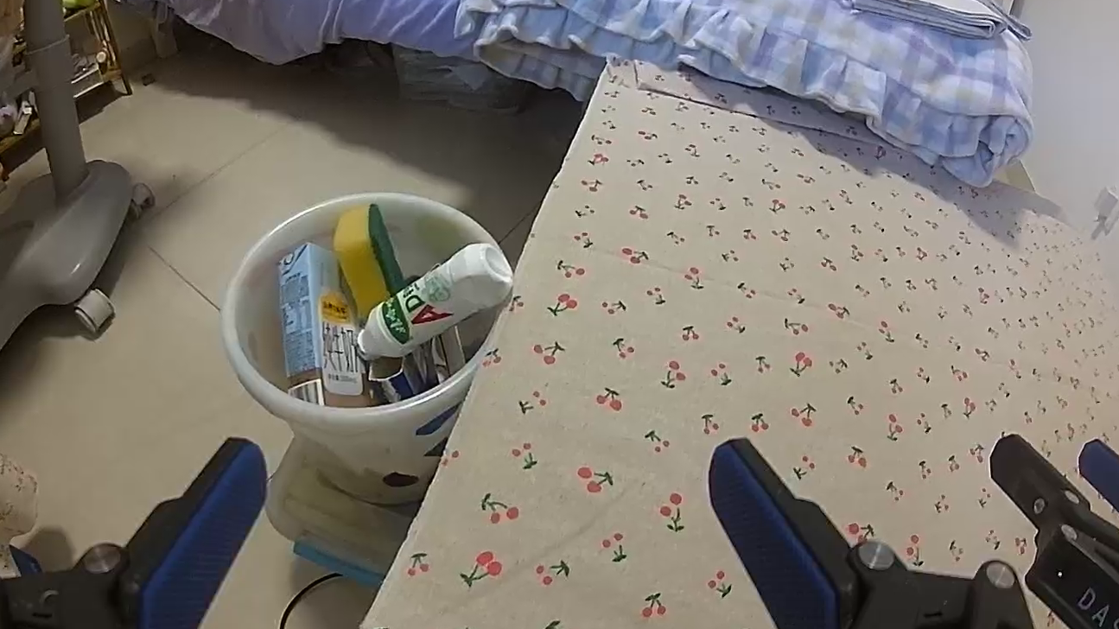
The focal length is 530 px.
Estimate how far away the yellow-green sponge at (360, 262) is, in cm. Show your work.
True size ~ 3.7 cm
Edges: (341, 270), (393, 250)
Apparent size = sqrt((393 - 341)**2 + (270 - 250)**2) = 56 px
Distance from the camera = focal length * true size / apparent size = 530 * 3.7 / 56 = 35.0 cm
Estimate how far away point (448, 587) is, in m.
0.202
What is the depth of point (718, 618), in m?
0.187
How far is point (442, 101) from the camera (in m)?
1.061
